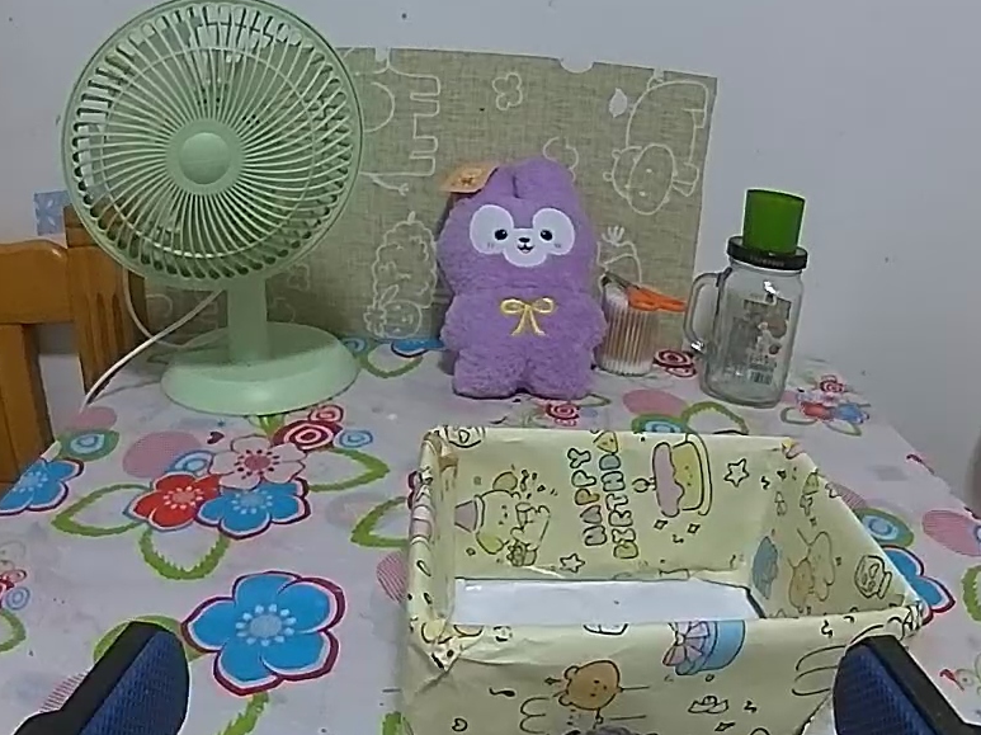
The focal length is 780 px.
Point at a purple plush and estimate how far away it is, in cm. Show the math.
Pixel: (524, 324)
Edge pixels: (449, 283), (596, 276)
Apparent span = sqrt((596 - 449)^2 + (283 - 276)^2) = 147 px
Physical span ≈ 12.6 cm
Depth = focal length * physical span / apparent span = 780 * 12.6 / 147 = 66.9 cm
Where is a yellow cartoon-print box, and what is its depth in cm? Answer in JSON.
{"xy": [673, 587], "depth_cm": 41.1}
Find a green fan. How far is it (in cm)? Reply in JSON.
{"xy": [215, 117], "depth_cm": 46.3}
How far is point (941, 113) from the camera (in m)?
0.708
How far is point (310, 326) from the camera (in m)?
0.719
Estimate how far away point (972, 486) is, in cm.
90.5
